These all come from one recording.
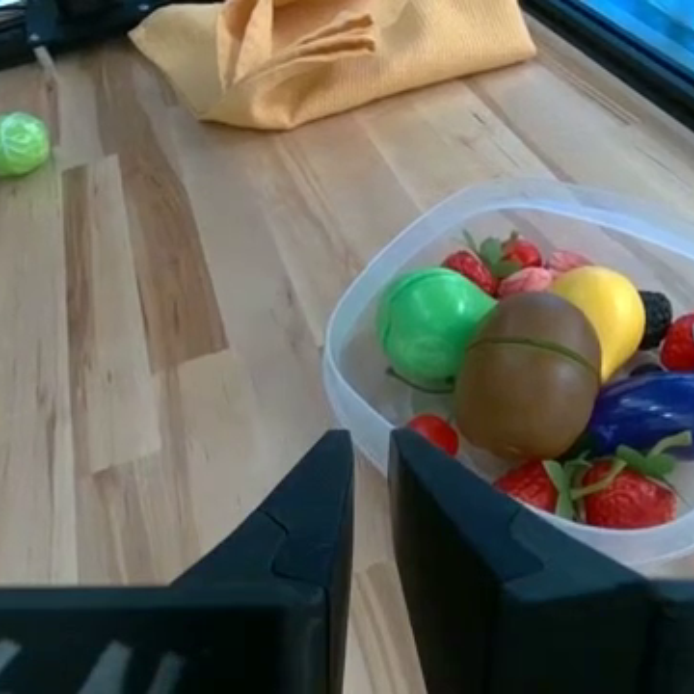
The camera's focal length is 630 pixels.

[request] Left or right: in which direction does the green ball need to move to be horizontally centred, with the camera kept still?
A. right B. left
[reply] A
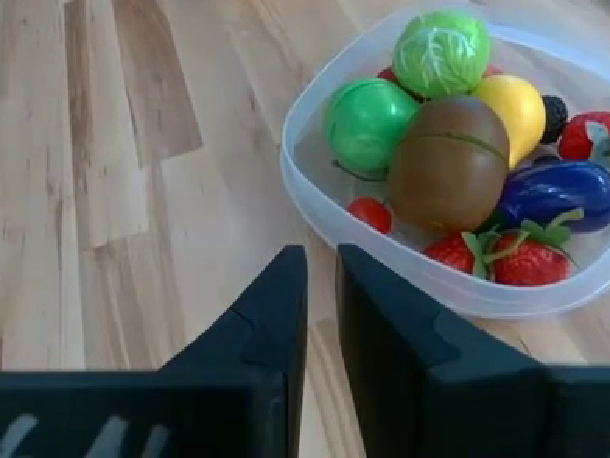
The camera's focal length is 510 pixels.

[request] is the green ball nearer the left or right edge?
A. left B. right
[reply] B
